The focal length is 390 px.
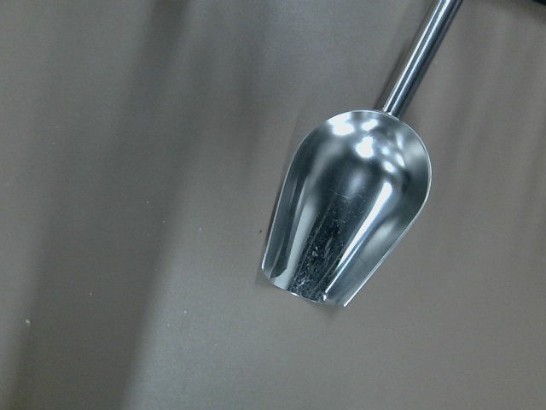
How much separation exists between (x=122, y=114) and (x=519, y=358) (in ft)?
1.233

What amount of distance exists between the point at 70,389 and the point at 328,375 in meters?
0.197

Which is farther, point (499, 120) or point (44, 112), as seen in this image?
point (499, 120)

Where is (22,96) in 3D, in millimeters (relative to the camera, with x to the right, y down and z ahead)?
(-178, -76, 279)

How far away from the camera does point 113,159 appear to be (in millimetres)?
288

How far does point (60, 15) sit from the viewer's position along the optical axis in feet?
0.915

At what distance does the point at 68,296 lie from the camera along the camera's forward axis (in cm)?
29.0

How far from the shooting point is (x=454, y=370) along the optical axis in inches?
12.83

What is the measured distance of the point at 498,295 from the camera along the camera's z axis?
12.84 inches

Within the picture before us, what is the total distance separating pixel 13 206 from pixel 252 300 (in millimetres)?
187

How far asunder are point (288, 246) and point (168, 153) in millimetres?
113

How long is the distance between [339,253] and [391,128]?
0.311 feet

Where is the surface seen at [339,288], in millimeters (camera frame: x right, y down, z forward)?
(49, 62, 291)

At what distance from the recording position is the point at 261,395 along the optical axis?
0.310 m

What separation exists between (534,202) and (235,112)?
10.00 inches

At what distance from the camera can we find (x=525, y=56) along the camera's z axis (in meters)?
0.316

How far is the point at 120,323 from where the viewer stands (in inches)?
11.64

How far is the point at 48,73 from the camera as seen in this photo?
0.280 m

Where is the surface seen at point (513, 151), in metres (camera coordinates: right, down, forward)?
(0.194, -0.042, 0.320)

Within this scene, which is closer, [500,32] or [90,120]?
[90,120]

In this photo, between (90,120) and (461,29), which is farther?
(461,29)
